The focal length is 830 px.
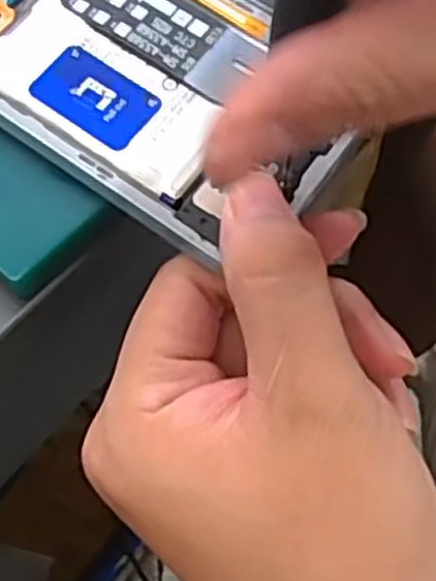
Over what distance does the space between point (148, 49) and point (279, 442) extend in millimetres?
121

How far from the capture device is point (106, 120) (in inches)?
9.12

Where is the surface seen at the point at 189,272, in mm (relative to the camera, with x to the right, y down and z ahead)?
(-8, -5, 223)

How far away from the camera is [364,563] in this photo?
189mm

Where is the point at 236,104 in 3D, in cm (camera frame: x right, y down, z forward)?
(0.3, -3.5, 15.8)

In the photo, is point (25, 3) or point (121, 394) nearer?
point (121, 394)

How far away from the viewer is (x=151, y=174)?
0.743 ft

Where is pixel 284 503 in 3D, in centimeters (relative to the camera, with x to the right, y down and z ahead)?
(1.5, 4.8, 19.0)

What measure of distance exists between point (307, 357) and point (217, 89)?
88 mm

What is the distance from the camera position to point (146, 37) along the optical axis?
241 millimetres

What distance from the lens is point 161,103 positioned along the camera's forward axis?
0.771 feet

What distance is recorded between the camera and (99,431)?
0.208m

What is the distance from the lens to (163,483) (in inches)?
7.78

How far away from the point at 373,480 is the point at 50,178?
0.118 m

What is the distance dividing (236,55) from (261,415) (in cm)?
10.8

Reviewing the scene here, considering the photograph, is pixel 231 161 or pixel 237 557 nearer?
pixel 231 161

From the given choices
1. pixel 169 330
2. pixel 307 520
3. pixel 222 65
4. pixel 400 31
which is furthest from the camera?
pixel 222 65

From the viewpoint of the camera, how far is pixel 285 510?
0.190 m

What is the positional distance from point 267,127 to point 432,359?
412 millimetres

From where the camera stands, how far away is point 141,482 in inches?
7.84

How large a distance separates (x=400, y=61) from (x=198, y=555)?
4.70 inches

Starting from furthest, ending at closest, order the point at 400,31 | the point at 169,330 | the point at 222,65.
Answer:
the point at 222,65 → the point at 169,330 → the point at 400,31

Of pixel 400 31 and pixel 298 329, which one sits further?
pixel 298 329
